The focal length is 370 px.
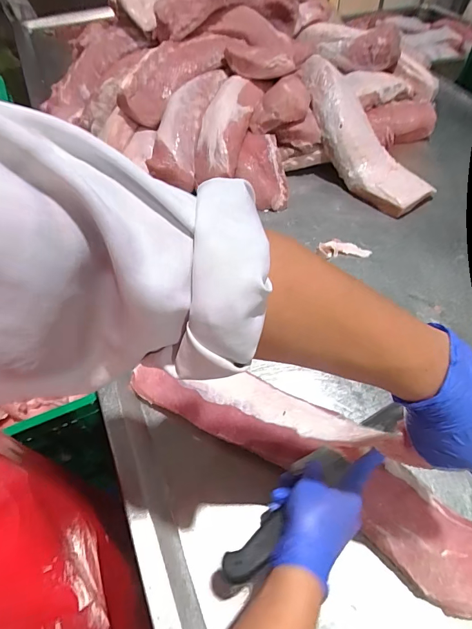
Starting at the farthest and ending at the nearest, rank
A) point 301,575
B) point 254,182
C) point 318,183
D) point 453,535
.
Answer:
point 318,183 → point 254,182 → point 453,535 → point 301,575

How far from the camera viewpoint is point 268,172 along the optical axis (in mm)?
806

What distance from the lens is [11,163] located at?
15.9 cm

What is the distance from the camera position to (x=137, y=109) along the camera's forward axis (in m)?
0.87

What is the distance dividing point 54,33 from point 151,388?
162.4 cm

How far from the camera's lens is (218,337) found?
19.2cm

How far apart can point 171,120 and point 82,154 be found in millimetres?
756

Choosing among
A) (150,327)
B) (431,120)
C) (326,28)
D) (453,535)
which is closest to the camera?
(150,327)

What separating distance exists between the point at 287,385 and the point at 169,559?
0.28m

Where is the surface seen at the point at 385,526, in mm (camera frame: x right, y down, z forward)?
(167, 237, 408)

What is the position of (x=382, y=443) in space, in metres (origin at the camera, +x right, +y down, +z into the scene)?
(0.160, 0.141, 0.401)

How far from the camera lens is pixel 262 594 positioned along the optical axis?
0.30 meters

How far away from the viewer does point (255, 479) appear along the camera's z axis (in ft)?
1.57

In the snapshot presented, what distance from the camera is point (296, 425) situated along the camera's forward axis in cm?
46.3

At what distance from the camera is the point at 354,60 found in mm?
1073

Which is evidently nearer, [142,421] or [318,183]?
[142,421]

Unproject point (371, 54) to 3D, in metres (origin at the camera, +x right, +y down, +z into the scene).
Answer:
(0.396, -0.758, 1.066)

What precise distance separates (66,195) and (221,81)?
3.076 feet

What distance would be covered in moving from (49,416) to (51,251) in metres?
0.55

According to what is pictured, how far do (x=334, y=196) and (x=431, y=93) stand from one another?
0.58 metres

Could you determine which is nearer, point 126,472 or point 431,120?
point 126,472

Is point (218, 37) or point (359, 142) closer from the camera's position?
point (359, 142)

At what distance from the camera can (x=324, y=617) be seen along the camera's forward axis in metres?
0.40
